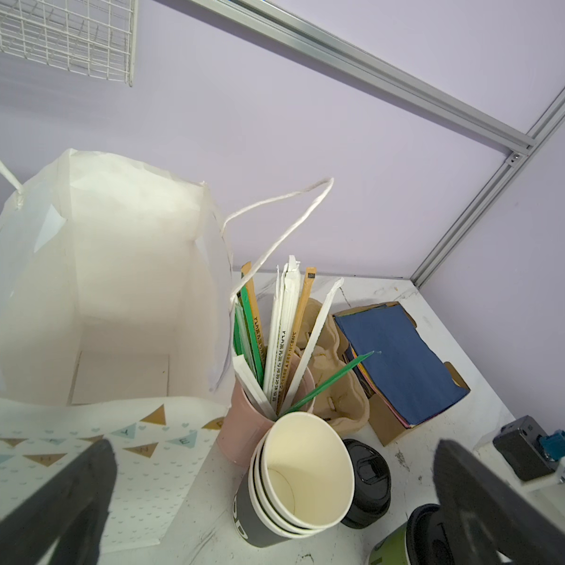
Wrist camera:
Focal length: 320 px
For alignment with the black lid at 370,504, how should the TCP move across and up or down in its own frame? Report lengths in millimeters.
Right 108 millimeters, then down 309 millimeters
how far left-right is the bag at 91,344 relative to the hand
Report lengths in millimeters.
Left 247 millimeters
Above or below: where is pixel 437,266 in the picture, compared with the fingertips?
Above
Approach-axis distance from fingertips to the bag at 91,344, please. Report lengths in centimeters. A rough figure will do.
27 centimeters
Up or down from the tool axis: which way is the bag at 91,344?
Down
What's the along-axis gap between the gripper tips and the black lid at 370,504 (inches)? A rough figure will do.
6 inches
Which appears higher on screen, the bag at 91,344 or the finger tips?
The bag at 91,344
